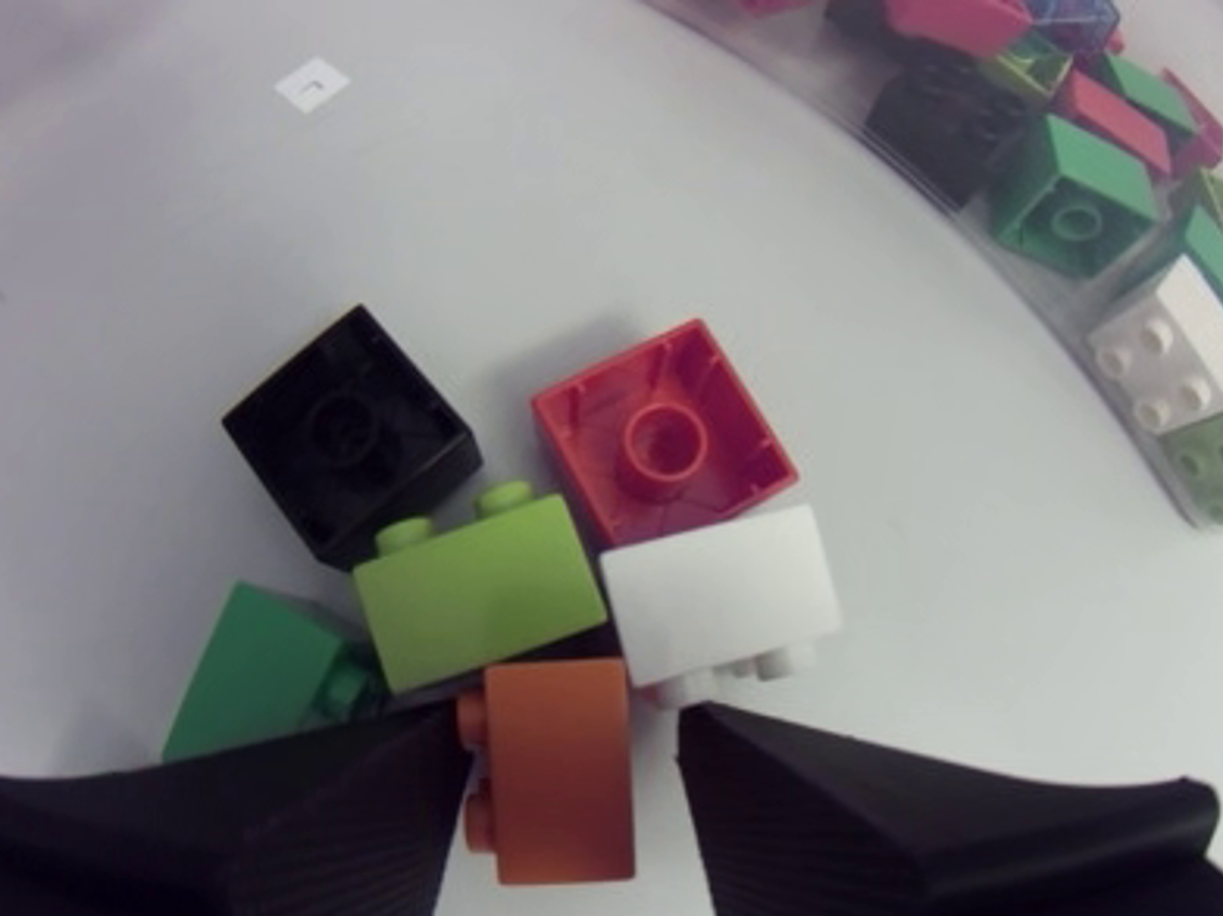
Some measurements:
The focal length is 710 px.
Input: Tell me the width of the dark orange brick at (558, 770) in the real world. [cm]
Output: 2.5 cm
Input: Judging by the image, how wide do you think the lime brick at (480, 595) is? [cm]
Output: 2.0 cm
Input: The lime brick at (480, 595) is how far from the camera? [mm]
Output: 96 mm
